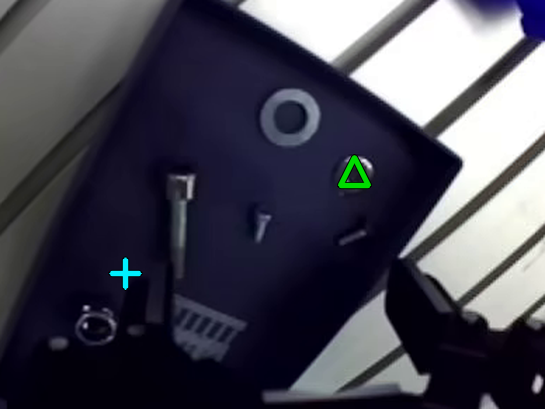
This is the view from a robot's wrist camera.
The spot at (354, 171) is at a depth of 8.8 inches.
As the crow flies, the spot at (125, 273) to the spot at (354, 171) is 4.2 inches.
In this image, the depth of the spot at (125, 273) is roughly 8.7 inches.
